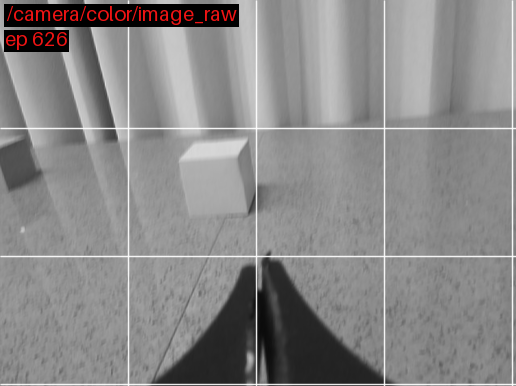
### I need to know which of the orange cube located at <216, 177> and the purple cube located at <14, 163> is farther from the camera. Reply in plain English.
The purple cube is further.

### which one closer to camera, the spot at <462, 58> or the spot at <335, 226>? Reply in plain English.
The spot at <335, 226> sits closer.

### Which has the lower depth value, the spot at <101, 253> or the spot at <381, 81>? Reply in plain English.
It looks like the spot at <101, 253> is nearer.

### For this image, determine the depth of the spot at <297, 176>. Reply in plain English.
It's roughly 47.5 centimeters from the lens.

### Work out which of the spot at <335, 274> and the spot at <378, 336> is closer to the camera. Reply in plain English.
The spot at <378, 336> is nearer.

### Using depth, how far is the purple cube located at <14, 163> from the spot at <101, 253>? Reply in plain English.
Roughly 28.4 centimeters.

